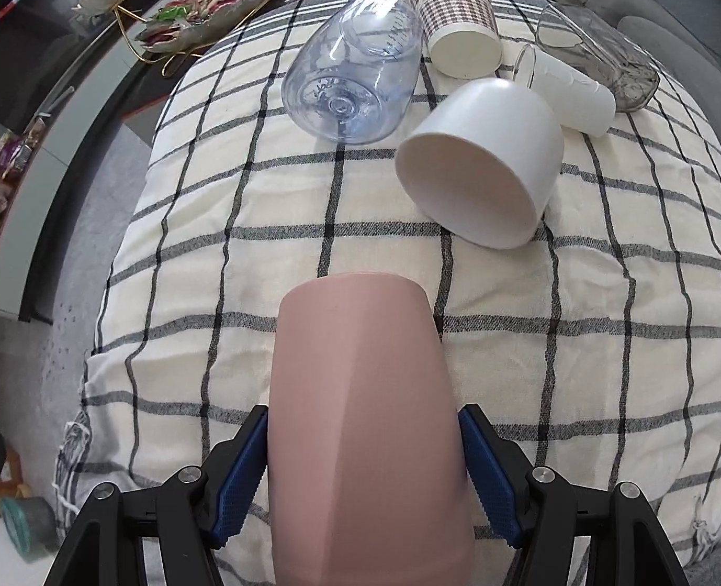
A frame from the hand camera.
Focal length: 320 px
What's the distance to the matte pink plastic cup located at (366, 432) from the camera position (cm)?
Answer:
8 centimetres
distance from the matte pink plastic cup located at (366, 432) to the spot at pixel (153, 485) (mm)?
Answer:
164 millimetres
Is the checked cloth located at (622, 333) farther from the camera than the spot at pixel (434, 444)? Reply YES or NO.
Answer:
YES
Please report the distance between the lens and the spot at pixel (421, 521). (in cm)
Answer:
7 centimetres
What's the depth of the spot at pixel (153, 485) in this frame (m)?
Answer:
0.14 metres
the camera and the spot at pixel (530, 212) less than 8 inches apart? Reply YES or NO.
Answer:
YES
